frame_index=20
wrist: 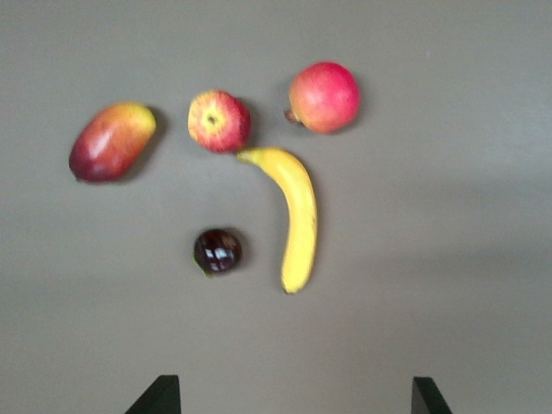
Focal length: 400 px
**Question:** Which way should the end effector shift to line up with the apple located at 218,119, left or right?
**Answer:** left

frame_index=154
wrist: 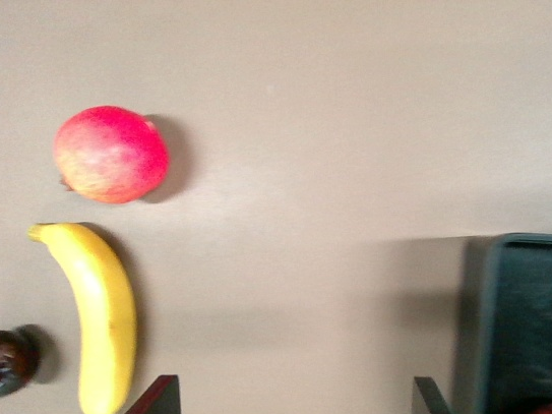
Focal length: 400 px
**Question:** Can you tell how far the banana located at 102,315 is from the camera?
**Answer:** 33.6 cm

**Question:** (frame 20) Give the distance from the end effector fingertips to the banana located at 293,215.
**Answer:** 33.5 cm

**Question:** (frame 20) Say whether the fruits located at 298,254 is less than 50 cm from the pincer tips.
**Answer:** yep

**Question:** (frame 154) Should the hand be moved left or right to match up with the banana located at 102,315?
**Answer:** left

